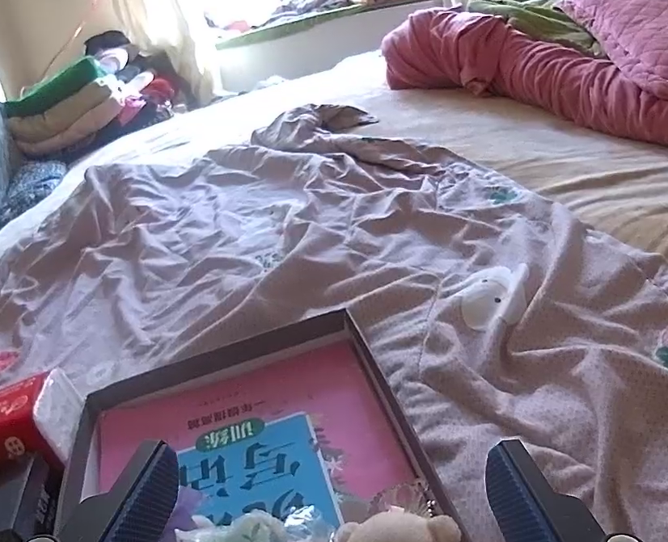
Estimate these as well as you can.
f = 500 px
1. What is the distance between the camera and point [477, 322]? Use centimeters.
36.5 centimeters
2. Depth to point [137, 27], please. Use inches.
93.8 inches
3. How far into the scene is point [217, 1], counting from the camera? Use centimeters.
315.2 centimeters
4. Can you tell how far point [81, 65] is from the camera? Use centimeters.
168.8 centimeters
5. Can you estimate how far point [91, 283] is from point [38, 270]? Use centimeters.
15.2 centimeters
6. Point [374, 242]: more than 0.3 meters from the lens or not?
yes
